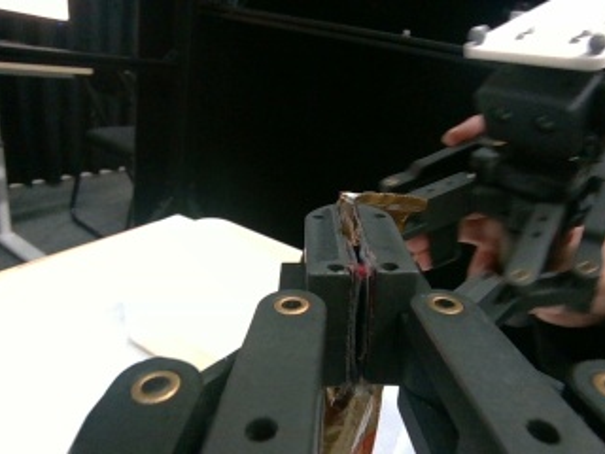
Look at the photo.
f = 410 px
1. The surface at 416,390 is how far from the surface at 120,333?
About 390 mm, straight-line.
2. Not the pixel distance, the real one: how far is the surface at 244,40 from the surface at 403,205?
Straight line: 1302 mm.
3. Checking: how far is the surface at 120,333 from my camera right now?
I'd estimate 402 mm.
4. How far do you reckon the surface at 515,313 is from the surface at 161,352?
Somewhere around 307 mm.
5. What's the depth to the surface at 403,205?
Roughly 190 mm from the viewpoint.
6. Which object has the greater depth, the surface at 416,390 or the surface at 250,265?
The surface at 250,265.
